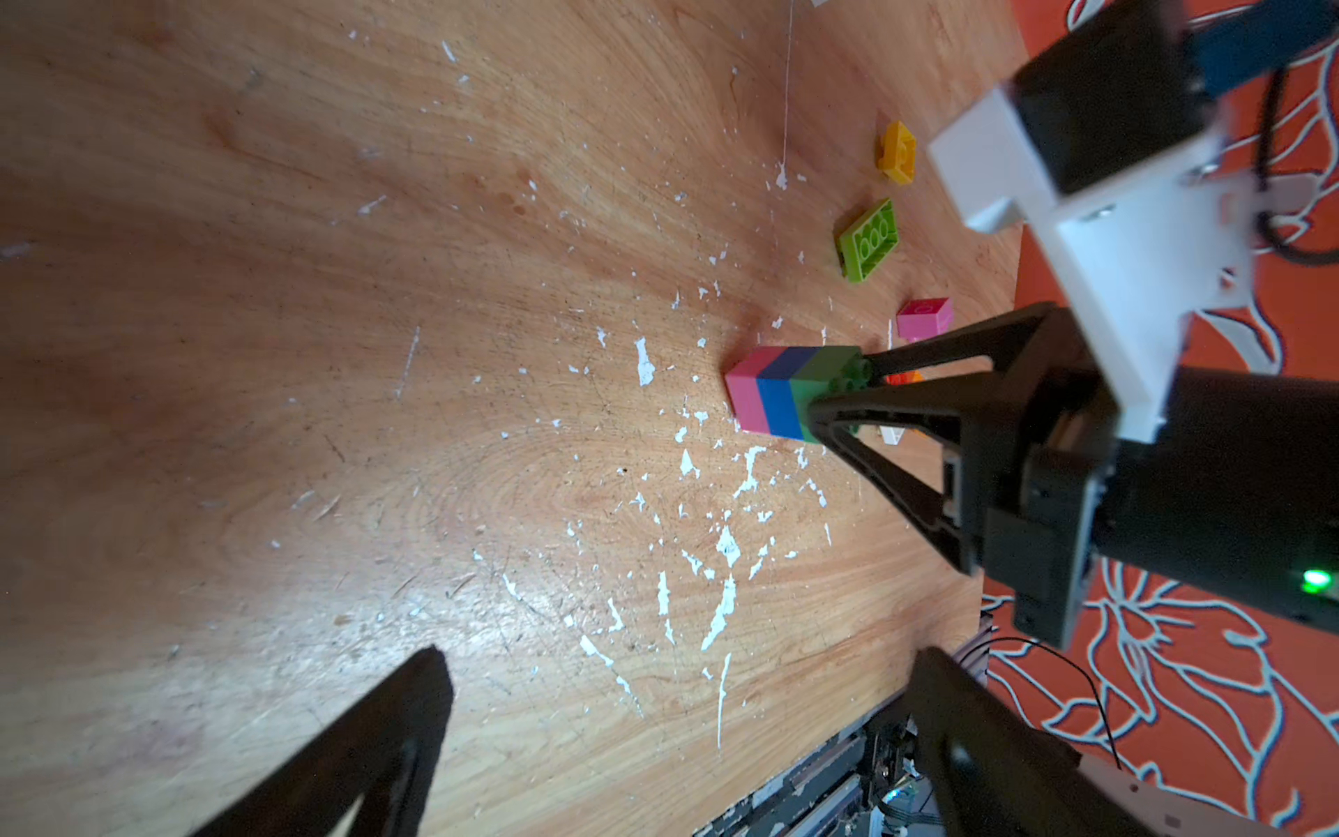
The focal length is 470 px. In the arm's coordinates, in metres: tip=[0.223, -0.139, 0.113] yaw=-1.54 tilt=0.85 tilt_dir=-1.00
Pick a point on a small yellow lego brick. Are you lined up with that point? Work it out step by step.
Small yellow lego brick: at (899, 144)
Where the gripper would land if it went straight down: (484, 543)
Offset right in the picture ≈ 0.298 m
Offset up in the picture ≈ 0.209 m
Picture right, in the arm's axes = (cos(yaw), sin(yaw)) = (cos(-1.54), sin(-1.54)) = (0.031, -1.000)
Picture up, in the arm's axes = (-sin(yaw), cos(yaw)) = (1.000, 0.031)
Move = offset right × picture right + offset up × picture up = 0.298 × (0.031, -1.000) + 0.209 × (1.000, 0.031) = (0.218, -0.292) m
New position = tip + move = (0.223, -0.139) + (0.218, -0.292) = (0.441, -0.431) m
Length of the move = √(0.218² + (-0.292)²) = 0.364 m
Lined up (within 0.02 m)? 0.364 ≥ 0.02, so no
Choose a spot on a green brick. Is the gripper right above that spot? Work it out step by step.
Green brick: at (867, 242)
Where the gripper would land if it went straight down: (484, 543)
Offset right in the picture ≈ 0.252 m
Offset up in the picture ≈ 0.136 m
Picture right, in the arm's axes = (cos(yaw), sin(yaw)) = (cos(-1.54), sin(-1.54)) = (0.031, -1.000)
Picture up, in the arm's axes = (-sin(yaw), cos(yaw)) = (1.000, 0.031)
Move = offset right × picture right + offset up × picture up = 0.252 × (0.031, -1.000) + 0.136 × (1.000, 0.031) = (0.144, -0.248) m
New position = tip + move = (0.223, -0.139) + (0.144, -0.248) = (0.367, -0.387) m
Length of the move = √(0.144² + (-0.248)²) = 0.287 m
Lined up (within 0.02 m)? 0.287 ≥ 0.02, so no
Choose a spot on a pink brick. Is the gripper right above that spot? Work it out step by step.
Pink brick: at (741, 379)
Where the gripper would land if it went straight down: (484, 543)
Offset right in the picture ≈ 0.119 m
Offset up in the picture ≈ 0.052 m
Picture right, in the arm's axes = (cos(yaw), sin(yaw)) = (cos(-1.54), sin(-1.54)) = (0.031, -1.000)
Picture up, in the arm's axes = (-sin(yaw), cos(yaw)) = (1.000, 0.031)
Move = offset right × picture right + offset up × picture up = 0.119 × (0.031, -1.000) + 0.052 × (1.000, 0.031) = (0.056, -0.117) m
New position = tip + move = (0.223, -0.139) + (0.056, -0.117) = (0.279, -0.256) m
Length of the move = √(0.056² + (-0.117)²) = 0.130 m
Lined up (within 0.02 m)? 0.130 ≥ 0.02, so no
